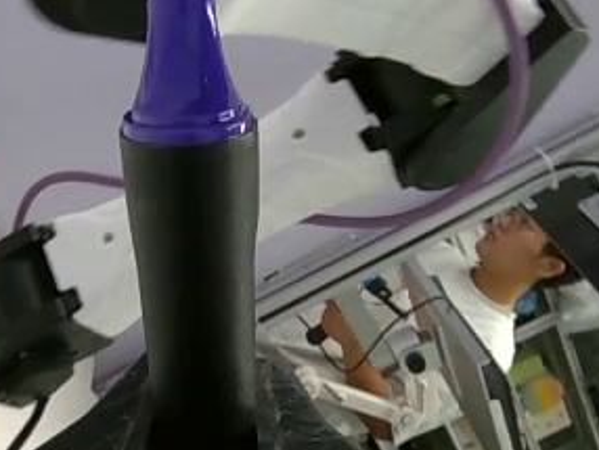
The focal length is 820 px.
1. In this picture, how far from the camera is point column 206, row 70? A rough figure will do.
About 0.09m.
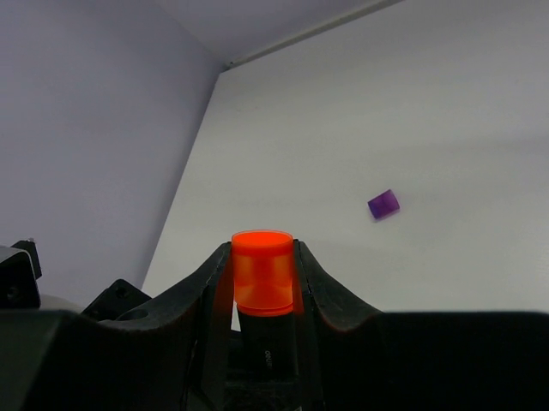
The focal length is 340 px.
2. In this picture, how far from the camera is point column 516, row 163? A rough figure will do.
About 0.33m.
